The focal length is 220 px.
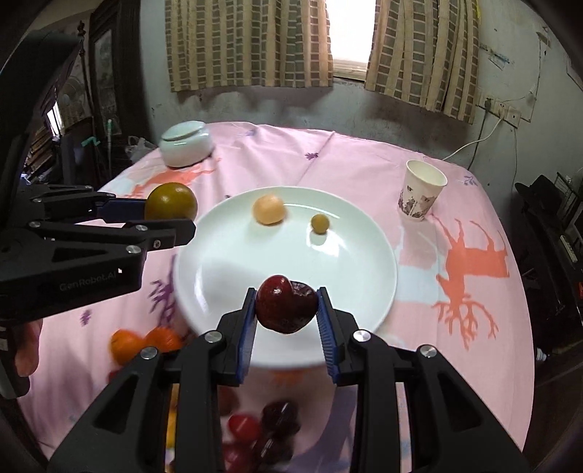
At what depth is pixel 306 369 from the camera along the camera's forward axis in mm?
186

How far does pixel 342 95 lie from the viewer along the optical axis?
84.1 centimetres

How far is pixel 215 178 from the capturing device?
41.5cm

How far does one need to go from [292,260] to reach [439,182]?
25.8cm

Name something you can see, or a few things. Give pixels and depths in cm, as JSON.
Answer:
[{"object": "dark red fruit", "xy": [285, 308], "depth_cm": 10.1}]

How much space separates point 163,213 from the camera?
13.2 centimetres

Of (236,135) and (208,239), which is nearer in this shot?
(208,239)

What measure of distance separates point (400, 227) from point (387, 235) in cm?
3.2

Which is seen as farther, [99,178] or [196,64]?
[99,178]

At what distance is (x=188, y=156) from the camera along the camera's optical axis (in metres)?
0.452

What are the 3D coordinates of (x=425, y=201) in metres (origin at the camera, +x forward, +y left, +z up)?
(0.289, -0.205, 0.055)

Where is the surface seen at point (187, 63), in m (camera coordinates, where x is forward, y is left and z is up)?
(0.828, 0.537, 0.927)

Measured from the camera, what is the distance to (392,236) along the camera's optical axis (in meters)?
0.303

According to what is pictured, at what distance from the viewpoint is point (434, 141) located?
798mm

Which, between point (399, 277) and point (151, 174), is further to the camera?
point (151, 174)

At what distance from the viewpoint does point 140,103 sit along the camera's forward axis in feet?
3.688

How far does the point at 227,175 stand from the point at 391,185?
1.044ft

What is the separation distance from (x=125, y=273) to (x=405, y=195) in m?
0.353
